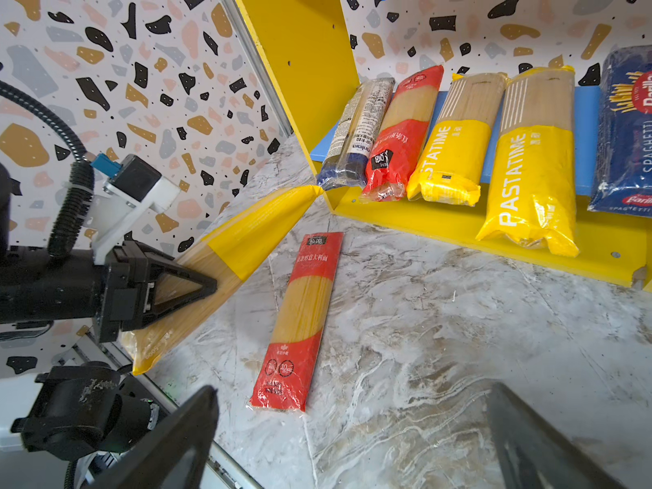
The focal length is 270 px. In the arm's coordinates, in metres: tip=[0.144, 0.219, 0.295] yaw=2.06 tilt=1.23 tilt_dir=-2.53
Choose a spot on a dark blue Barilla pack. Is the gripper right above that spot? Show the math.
Dark blue Barilla pack: at (648, 179)
Going straight down, the gripper lands at: (433, 473)
Gap right in the image: about 0.226 m
Gap up in the image: about 0.161 m
Image right, in the arm's axes = (cos(yaw), sin(yaw)) = (cos(2.06), sin(2.06)) = (-0.470, 0.883)
Image up, in the arm's axes = (-sin(yaw), cos(yaw)) = (-0.883, -0.470)
Move = gap right * image right + gap up * image up = 0.226 * (-0.470, 0.883) + 0.161 * (-0.883, -0.470) = (-0.248, 0.124) m
Target = tip + move = (0.144, 0.219) + (-0.248, 0.124) = (-0.104, 0.343) m
Length of the move = sqrt((-0.248)^2 + 0.124^2) = 0.277 m
Lined up (within 0.02 m)? 0.277 >= 0.02, so no
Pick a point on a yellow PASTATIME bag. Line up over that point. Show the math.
Yellow PASTATIME bag: at (447, 174)
Going straight down, the gripper lands at: (433, 473)
Gap right in the image: about 0.081 m
Gap up in the image: about 0.235 m
Image right, in the arm's axes = (cos(yaw), sin(yaw)) = (cos(2.06), sin(2.06)) = (-0.470, 0.883)
Image up, in the arm's axes = (-sin(yaw), cos(yaw)) = (-0.883, -0.470)
Move = gap right * image right + gap up * image up = 0.081 * (-0.470, 0.883) + 0.235 * (-0.883, -0.470) = (-0.246, -0.039) m
Target = tip + move = (0.144, 0.219) + (-0.246, -0.039) = (-0.102, 0.180) m
Length of the move = sqrt((-0.246)^2 + (-0.039)^2) = 0.249 m
Already lined up (within 0.02 m)? 0.249 >= 0.02, so no
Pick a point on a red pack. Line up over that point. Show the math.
Red pack: at (401, 138)
Going straight down, the gripper lands at: (433, 473)
Gap right in the image: about 0.041 m (measured in the arm's xy plane; from this camera angle, the point appears left of the landing spot)
Gap up in the image: about 0.311 m
Image right, in the arm's axes = (cos(yaw), sin(yaw)) = (cos(2.06), sin(2.06)) = (-0.470, 0.883)
Image up, in the arm's axes = (-sin(yaw), cos(yaw)) = (-0.883, -0.470)
Move = gap right * image right + gap up * image up = 0.041 * (-0.470, 0.883) + 0.311 * (-0.883, -0.470) = (-0.294, -0.110) m
Target = tip + move = (0.144, 0.219) + (-0.294, -0.110) = (-0.150, 0.109) m
Length of the move = sqrt((-0.294)^2 + (-0.110)^2) = 0.314 m
Already lined up (within 0.02 m)? 0.314 >= 0.02, so no
